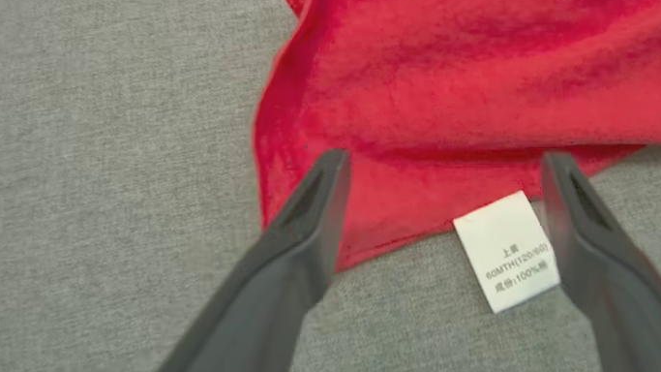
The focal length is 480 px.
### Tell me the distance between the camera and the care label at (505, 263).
Approximately 14.7 cm.

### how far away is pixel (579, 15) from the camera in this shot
Approximately 14.2 cm.

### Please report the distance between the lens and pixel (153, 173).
Approximately 17.9 cm.

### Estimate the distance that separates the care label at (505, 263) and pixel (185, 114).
Approximately 12.6 cm.

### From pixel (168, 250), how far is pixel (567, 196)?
Approximately 13.0 cm.

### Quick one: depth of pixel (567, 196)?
Approximately 8.4 cm.

